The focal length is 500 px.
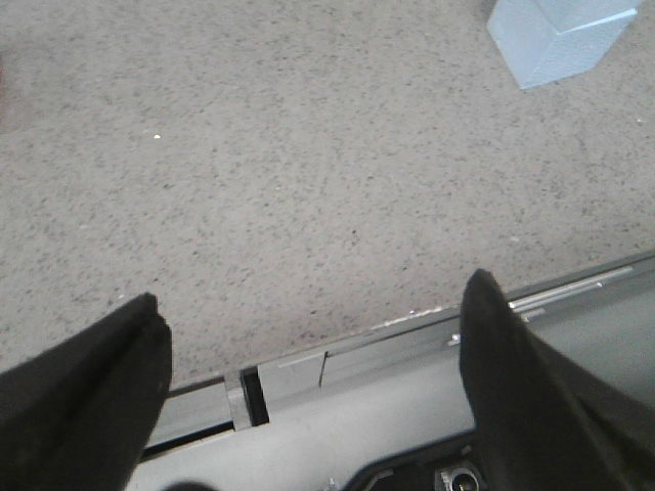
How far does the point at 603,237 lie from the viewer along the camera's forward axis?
12.99 inches

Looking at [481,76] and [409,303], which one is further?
[481,76]

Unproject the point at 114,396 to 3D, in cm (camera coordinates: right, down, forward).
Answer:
(-3.6, 2.9, 8.5)

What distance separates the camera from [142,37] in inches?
14.93

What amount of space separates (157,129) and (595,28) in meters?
0.297

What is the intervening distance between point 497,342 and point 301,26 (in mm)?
344

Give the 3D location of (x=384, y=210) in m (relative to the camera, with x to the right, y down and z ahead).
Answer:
(0.037, -0.008, 0.333)

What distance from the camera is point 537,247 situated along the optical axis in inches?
12.85

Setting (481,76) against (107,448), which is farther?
(481,76)

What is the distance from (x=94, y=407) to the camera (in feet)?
0.261

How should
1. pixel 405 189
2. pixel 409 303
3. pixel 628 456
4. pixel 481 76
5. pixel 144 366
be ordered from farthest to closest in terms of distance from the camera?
pixel 481 76, pixel 405 189, pixel 409 303, pixel 144 366, pixel 628 456

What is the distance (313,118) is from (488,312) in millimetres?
277

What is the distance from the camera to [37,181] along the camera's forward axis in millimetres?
335

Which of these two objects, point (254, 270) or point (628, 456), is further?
point (254, 270)

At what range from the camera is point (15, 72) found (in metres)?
0.365

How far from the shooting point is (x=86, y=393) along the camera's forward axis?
0.078 m

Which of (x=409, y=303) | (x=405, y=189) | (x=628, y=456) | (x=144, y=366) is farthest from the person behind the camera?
(x=405, y=189)

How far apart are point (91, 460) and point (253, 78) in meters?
0.324

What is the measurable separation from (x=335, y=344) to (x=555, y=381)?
23.4 centimetres

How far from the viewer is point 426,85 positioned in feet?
1.212

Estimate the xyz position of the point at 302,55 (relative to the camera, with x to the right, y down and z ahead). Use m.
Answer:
(-0.019, -0.125, 0.377)

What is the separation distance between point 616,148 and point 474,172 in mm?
103

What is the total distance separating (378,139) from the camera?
0.353 meters
